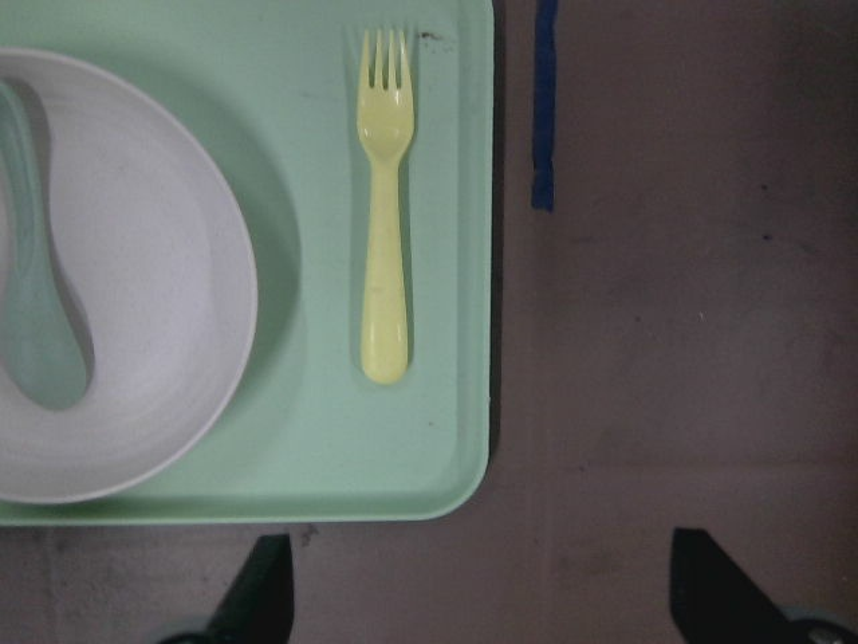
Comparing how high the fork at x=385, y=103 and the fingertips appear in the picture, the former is higher.
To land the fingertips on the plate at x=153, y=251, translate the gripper 143 millimetres to the left, 78 millimetres up and 136 millimetres forward.
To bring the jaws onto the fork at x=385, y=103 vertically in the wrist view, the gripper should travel 144 millimetres up.
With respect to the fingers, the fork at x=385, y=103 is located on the left.
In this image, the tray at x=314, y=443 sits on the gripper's left.
